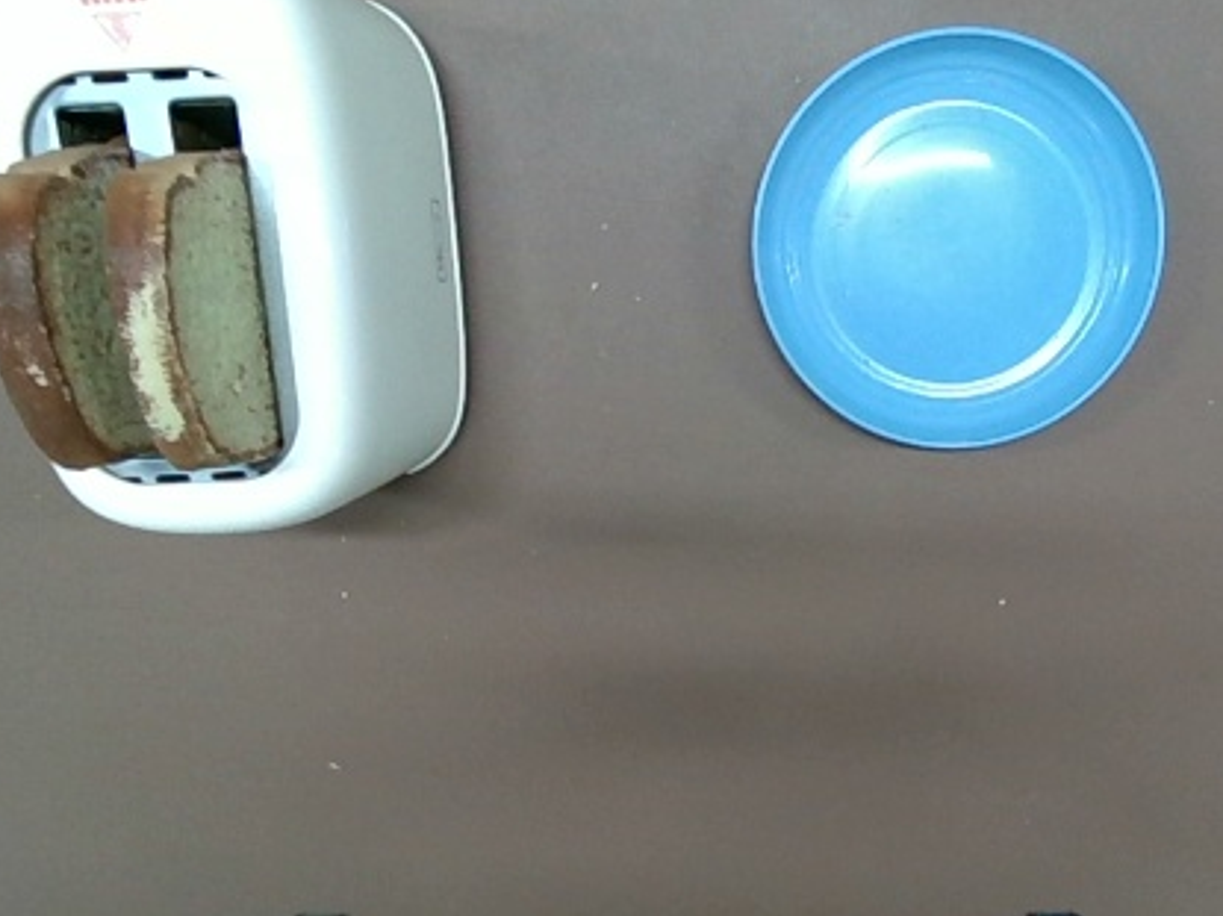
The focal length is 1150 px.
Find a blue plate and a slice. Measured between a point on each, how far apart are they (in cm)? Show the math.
Blue plate: at (962, 222), depth: about 55.9 cm
Slice: at (181, 237), depth: about 36.0 cm
Difference in the image plane: about 28.7 cm
Depth difference = 55.9 - 36.0 = 19.9 cm
Total distance = sqrt(difference in the image plane^2 + depth difference^2) = sqrt(28.7^2 + 19.9^2) = 34.9 cm
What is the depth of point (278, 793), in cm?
63.5
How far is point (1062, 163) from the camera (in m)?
0.551
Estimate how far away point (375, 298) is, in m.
0.447
